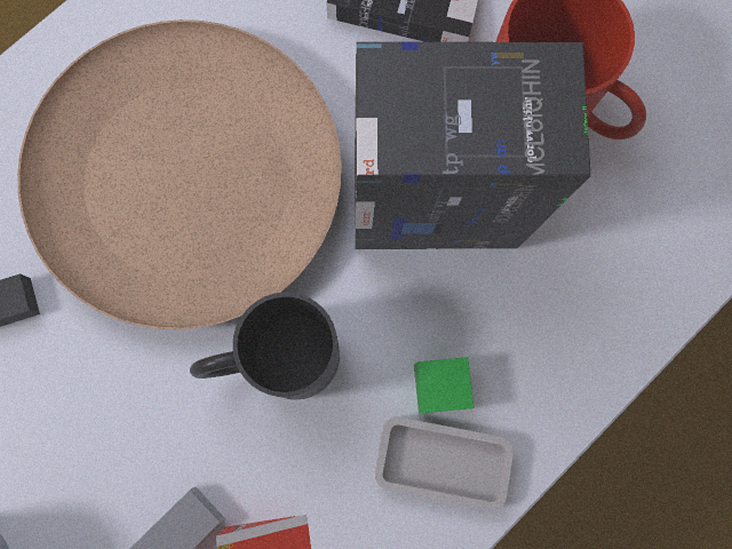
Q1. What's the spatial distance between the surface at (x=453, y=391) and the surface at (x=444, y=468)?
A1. 6 cm.

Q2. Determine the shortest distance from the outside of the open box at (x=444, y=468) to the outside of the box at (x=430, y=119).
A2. 13 cm.

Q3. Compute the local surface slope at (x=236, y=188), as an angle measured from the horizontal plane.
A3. 0 deg.

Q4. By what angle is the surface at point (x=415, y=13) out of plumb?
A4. 75 deg.

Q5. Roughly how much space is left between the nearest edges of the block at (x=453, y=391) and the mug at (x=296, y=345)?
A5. 6 cm.

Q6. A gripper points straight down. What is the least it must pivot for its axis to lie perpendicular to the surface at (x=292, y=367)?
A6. 0 deg.

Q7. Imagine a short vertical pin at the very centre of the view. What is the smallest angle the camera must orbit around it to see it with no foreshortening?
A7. 80 deg.

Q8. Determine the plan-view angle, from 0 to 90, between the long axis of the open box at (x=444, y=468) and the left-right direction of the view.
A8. 11 deg.

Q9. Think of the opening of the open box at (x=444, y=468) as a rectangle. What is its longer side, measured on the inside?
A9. 9 cm.

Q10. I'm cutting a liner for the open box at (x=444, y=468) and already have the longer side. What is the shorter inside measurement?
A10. 4 cm.

